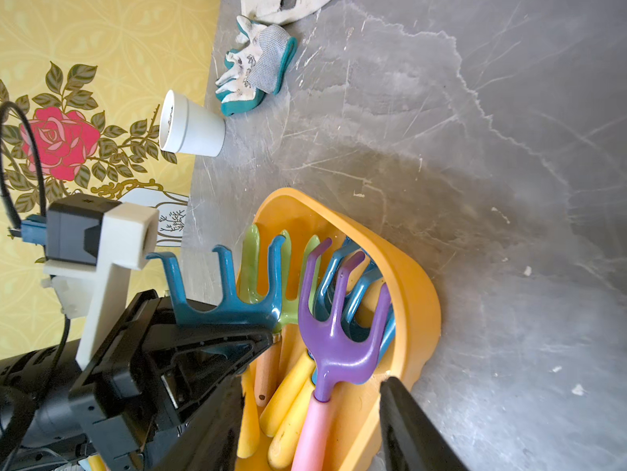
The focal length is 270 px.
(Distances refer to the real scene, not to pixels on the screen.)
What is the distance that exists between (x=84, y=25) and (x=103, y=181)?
26.1 cm

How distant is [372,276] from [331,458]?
5.63 inches

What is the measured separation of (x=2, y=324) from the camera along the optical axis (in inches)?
19.59

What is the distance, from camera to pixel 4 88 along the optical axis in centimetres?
42.9

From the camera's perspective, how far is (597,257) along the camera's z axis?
12.7cm

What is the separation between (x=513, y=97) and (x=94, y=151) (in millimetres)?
667

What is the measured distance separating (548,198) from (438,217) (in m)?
0.056

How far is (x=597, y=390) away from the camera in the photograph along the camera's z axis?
0.123 metres

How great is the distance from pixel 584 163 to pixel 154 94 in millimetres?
696

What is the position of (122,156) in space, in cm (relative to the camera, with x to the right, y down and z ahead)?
(-40.2, -15.5, 55.2)

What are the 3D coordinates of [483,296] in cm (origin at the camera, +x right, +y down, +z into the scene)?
(9.8, 3.3, 15.9)

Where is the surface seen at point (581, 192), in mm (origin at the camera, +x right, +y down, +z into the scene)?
(129, -19, 133)

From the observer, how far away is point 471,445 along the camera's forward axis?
0.156 meters

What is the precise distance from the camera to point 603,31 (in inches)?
5.25

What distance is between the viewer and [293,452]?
23.3 centimetres

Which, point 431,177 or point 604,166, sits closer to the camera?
point 604,166

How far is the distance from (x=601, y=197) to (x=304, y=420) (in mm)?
224

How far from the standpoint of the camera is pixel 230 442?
0.272 feet

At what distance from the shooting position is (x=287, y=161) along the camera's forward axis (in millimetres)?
322

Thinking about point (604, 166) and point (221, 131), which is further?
point (221, 131)

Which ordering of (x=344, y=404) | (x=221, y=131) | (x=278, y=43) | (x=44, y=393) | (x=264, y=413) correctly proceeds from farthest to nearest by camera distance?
(x=221, y=131) > (x=278, y=43) > (x=264, y=413) > (x=344, y=404) > (x=44, y=393)

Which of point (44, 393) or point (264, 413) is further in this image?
point (264, 413)

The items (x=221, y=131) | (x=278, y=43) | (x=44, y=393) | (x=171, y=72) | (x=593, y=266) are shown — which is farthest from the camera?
(x=171, y=72)
